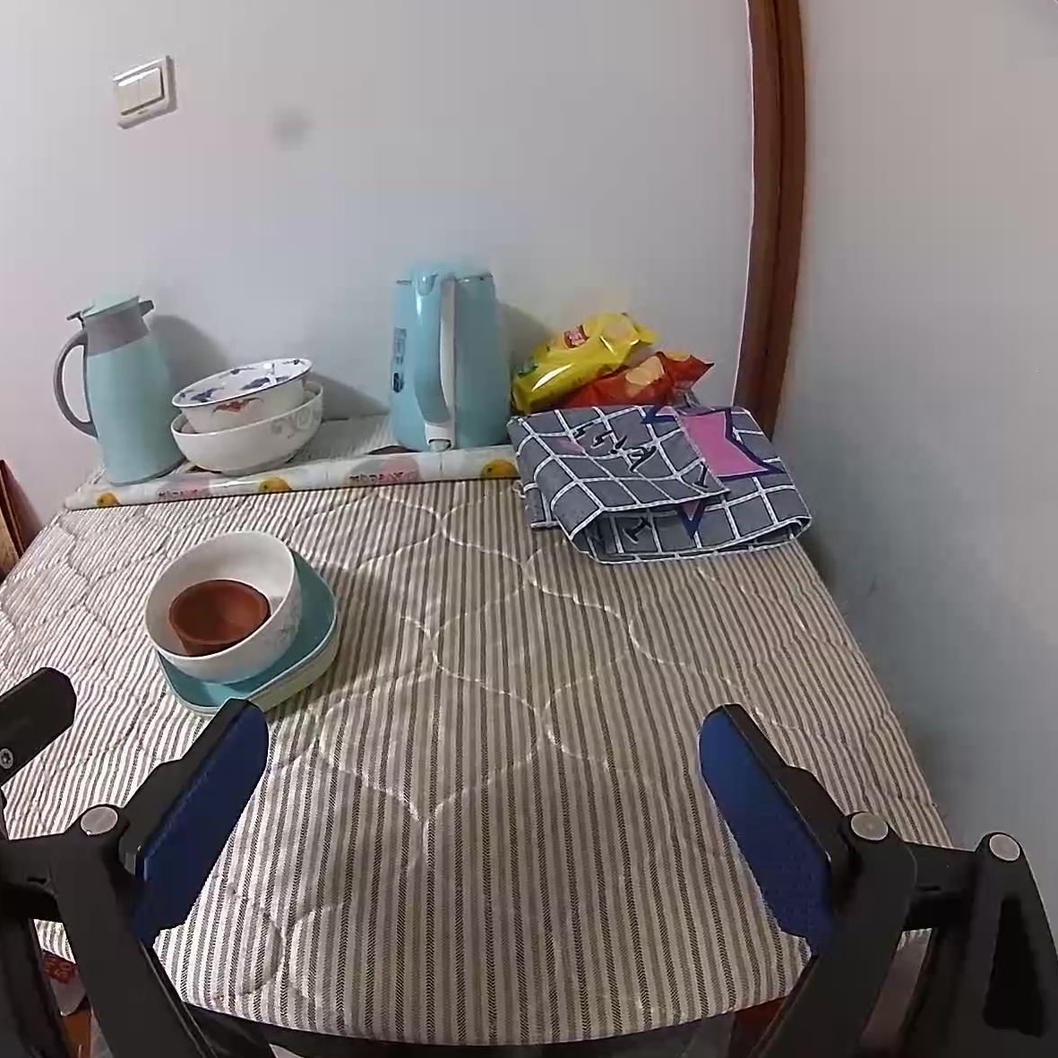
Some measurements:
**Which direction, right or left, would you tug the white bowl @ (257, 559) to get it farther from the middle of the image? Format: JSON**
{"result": "left"}

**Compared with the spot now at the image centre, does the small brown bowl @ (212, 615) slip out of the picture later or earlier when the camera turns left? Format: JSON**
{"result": "later"}

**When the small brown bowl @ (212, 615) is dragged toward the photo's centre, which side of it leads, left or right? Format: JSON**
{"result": "right"}

